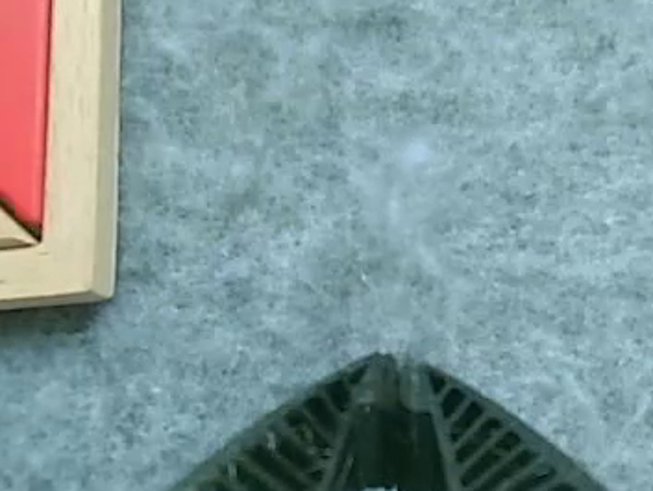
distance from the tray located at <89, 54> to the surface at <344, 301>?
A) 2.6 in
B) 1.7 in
A) 2.6 in
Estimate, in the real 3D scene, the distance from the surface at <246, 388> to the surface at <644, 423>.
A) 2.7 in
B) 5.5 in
A) 2.7 in
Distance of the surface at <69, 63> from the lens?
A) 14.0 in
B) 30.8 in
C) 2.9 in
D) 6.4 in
D) 6.4 in
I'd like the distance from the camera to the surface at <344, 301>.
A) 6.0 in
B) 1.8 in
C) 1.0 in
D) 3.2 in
A) 6.0 in
